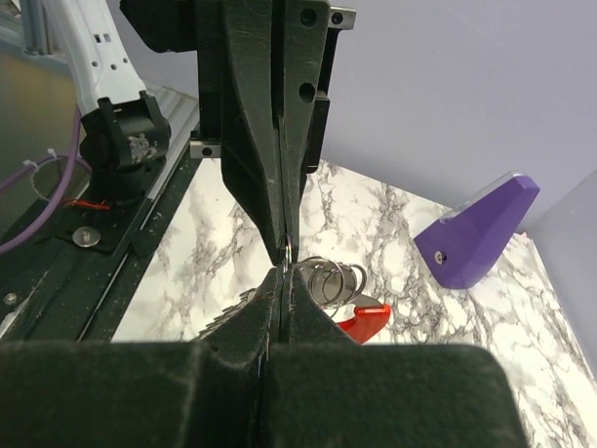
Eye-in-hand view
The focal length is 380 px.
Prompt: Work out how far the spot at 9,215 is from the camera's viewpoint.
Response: Approximately 44.9 cm

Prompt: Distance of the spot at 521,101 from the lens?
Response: Approximately 66.7 cm

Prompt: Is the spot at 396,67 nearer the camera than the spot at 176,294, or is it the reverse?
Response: The spot at 176,294

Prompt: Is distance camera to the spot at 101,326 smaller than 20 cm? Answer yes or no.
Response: No

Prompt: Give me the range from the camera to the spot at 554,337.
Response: Approximately 64.3 cm

